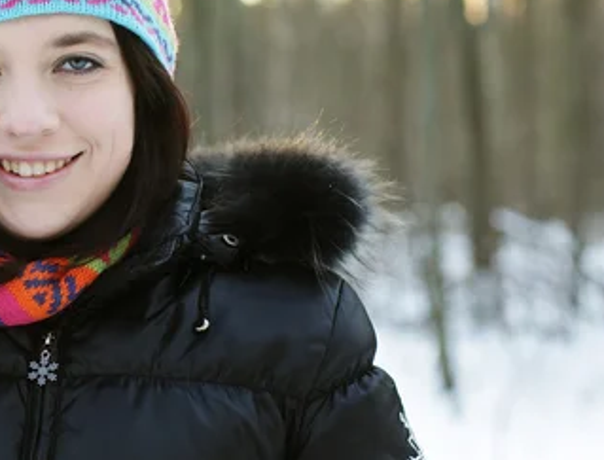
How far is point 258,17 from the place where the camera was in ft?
84.5

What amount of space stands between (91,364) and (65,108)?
1.21ft

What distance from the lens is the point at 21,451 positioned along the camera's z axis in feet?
4.48

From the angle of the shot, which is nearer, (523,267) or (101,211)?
(101,211)

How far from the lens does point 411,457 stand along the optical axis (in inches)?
58.5

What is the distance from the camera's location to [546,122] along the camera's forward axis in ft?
58.4

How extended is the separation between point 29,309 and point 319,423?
1.45 ft

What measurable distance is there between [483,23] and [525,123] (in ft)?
26.0

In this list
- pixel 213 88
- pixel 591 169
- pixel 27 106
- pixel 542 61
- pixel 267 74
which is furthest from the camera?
pixel 267 74

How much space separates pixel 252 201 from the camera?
5.00ft

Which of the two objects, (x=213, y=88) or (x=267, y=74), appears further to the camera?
(x=267, y=74)

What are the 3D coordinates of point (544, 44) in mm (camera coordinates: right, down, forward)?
(4595, -3534, 19367)

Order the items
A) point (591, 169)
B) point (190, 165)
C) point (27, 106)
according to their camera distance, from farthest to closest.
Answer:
point (591, 169), point (190, 165), point (27, 106)

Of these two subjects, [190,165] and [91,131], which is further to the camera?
[190,165]

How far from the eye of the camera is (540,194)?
1741 cm

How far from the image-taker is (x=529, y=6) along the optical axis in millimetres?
18150

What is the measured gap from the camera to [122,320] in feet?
4.74

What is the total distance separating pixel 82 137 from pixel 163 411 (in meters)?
0.41

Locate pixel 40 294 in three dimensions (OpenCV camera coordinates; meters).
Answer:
(-0.37, 0.09, 1.39)

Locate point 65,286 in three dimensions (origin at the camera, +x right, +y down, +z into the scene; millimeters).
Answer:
(-340, 82, 1406)

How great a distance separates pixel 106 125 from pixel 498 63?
24.2m

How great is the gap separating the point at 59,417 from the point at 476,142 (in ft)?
29.9

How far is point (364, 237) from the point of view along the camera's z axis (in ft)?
5.16
